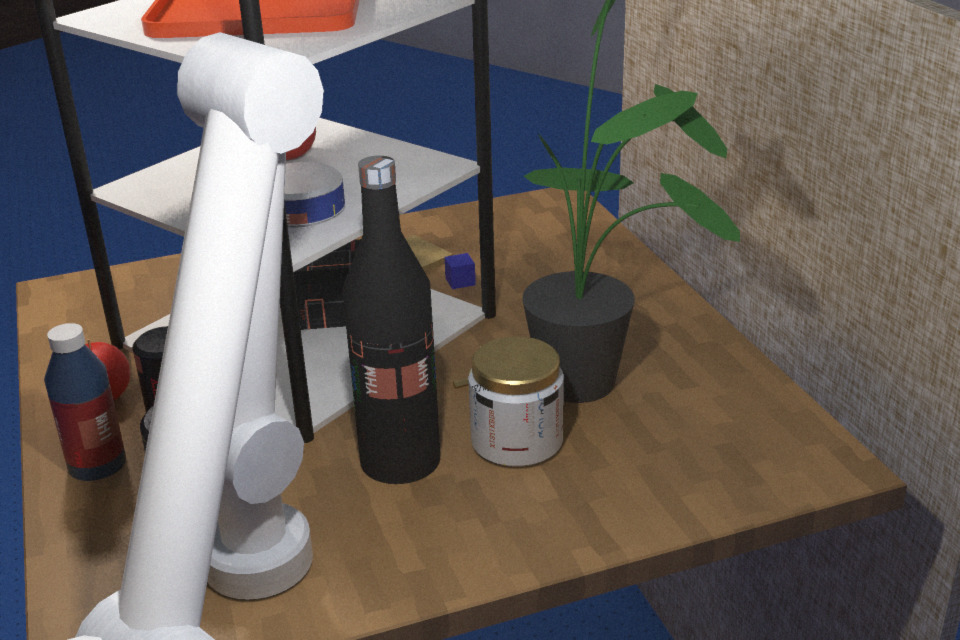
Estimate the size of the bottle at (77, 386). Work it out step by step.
Real span ≈ 15.2 cm
Endpoints: (62, 324), (101, 478)
Span in pixels = √((101 - 62)² + (478 - 324)²) = 159 px
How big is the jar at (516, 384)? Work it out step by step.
Real span ≈ 12.1 cm
Endpoints: (516, 336), (516, 466)
Span in pixels = 466 - 336 = 130 px
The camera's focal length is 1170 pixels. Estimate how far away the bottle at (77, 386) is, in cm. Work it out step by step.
Depth = focal length · real span / span in pixels = 1170 · 15.2 / 159 = 111.8 cm
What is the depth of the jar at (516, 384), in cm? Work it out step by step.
Depth = focal length · real span / span in pixels = 1170 · 12.1 / 130 = 108.9 cm
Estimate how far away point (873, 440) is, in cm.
120.7
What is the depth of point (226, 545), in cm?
94.8
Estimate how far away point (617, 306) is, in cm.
113.9
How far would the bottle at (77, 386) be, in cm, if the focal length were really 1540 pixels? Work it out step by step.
Depth = focal length · real span / span in pixels = 1540 · 15.2 / 159 = 147.2 cm
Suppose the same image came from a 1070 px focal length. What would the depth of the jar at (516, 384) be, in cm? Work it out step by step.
Depth = focal length · real span / span in pixels = 1070 · 12.1 / 130 = 99.6 cm
